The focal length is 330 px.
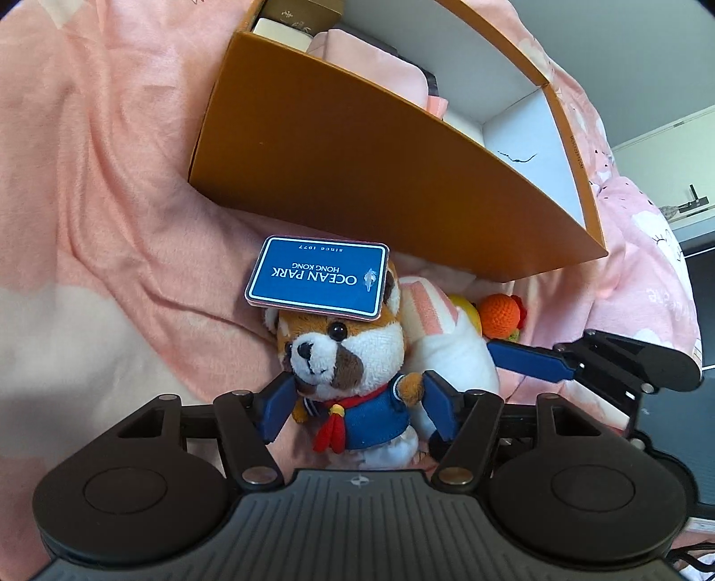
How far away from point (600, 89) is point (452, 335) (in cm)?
247.8

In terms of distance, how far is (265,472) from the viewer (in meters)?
0.06

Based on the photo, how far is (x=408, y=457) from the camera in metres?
0.15

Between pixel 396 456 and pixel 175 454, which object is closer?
pixel 175 454

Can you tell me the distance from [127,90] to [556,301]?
39.6cm

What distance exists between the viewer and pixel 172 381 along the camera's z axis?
129 millimetres

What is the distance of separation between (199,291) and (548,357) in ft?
0.64

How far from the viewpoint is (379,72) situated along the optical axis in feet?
0.60

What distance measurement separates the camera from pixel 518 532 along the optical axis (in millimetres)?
43

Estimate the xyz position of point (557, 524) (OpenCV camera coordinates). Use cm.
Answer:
(3.6, 4.0, 4.2)

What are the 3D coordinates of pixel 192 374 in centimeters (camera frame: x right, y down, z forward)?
(-7.9, 3.5, 14.1)

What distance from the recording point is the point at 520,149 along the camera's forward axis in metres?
0.31

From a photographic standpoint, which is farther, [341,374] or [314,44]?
[314,44]

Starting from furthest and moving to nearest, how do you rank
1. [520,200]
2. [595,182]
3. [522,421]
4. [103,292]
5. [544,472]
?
[595,182] > [520,200] > [103,292] > [522,421] > [544,472]

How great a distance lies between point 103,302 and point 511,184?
19.6 cm

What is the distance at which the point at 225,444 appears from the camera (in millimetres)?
70

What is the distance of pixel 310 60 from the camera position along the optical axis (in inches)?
3.38
